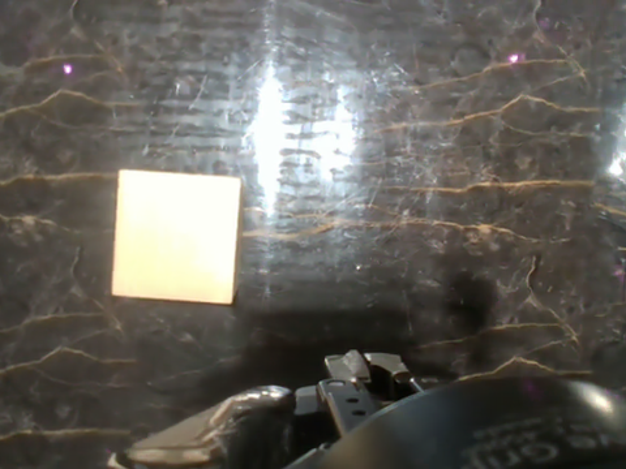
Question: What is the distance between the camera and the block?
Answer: approximately 27.7 centimeters

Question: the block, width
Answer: approximately 5.8 centimeters

